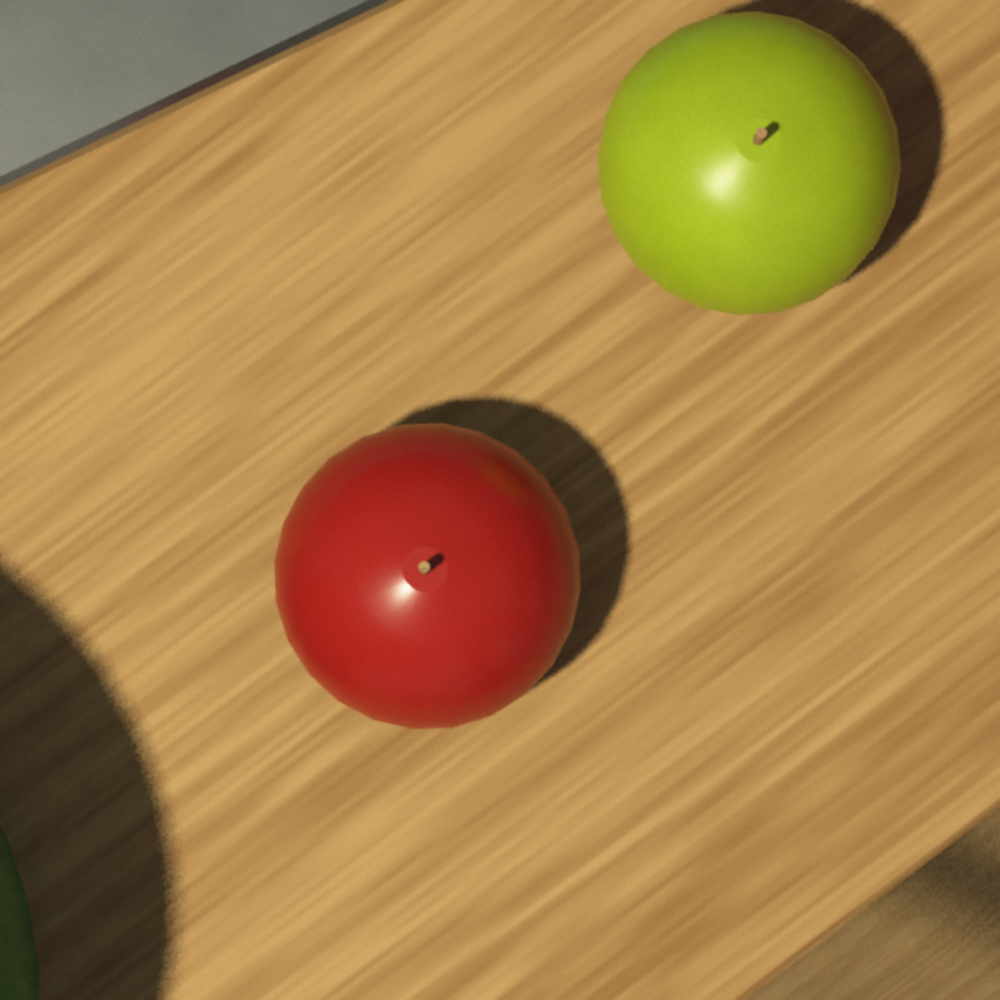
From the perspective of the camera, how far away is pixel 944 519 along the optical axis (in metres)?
0.907

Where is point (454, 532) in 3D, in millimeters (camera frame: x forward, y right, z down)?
(841, -10, 7)

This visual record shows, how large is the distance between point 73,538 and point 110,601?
0.018 m

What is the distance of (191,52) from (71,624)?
143 millimetres

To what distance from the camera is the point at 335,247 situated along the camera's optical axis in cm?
91.1

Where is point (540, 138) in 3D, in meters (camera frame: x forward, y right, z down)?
(0.913, 0.010, -0.090)

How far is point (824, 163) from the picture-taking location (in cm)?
84.9

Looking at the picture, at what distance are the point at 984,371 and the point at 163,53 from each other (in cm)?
21.7

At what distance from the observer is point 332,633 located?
2.778 ft

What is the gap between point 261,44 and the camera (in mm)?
903

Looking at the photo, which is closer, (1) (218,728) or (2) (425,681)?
(2) (425,681)

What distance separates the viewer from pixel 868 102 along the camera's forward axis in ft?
2.819

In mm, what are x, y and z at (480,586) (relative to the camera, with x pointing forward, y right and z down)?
(840, -4, 20)

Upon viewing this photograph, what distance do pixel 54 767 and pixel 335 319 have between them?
0.130 m

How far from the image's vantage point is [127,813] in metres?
0.901

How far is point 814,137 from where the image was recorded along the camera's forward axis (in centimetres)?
84.8

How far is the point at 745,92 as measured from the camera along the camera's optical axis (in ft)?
2.784

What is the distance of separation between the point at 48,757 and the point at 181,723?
0.110ft

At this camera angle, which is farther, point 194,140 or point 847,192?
point 194,140

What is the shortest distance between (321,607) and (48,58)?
6.30 inches
